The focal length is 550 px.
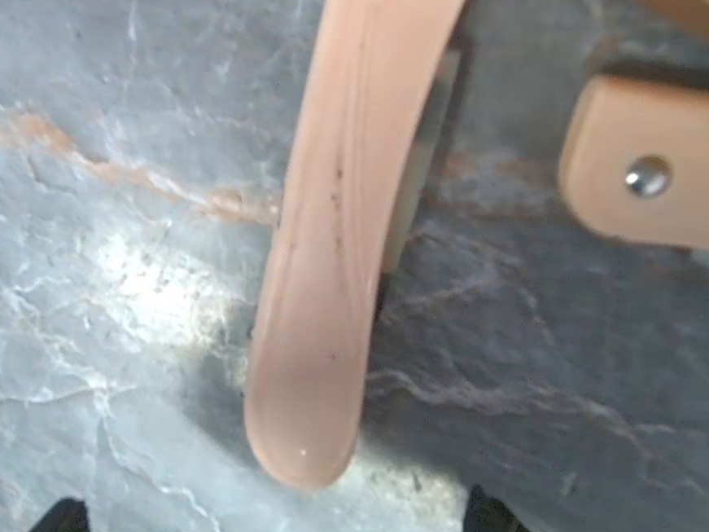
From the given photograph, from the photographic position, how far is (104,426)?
0.117m

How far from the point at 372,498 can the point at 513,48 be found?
8.1 centimetres

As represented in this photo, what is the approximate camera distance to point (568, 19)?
89mm

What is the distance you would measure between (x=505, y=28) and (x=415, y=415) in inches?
2.55

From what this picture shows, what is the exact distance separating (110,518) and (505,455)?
0.287 feet

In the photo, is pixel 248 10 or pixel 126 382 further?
pixel 126 382

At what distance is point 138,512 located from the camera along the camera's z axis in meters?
0.122

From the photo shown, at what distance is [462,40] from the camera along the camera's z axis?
0.091 meters

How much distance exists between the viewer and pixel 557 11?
88mm

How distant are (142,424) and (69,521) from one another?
3.0cm

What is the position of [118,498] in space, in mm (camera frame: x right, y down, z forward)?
(-54, 49, 122)

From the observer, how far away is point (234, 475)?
0.381 ft

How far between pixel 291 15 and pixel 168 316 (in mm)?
60

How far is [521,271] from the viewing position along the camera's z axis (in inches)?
3.90

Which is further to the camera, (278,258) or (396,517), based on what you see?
(396,517)

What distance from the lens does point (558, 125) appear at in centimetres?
9.3

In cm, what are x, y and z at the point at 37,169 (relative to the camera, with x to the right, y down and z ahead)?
(-6.7, -1.9, 10.5)

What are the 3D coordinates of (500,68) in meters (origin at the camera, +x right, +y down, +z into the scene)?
(0.023, -0.030, 0.091)

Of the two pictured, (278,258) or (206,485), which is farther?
(206,485)

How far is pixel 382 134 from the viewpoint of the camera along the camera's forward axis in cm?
8.7

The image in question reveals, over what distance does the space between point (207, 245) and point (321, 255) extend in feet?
0.087
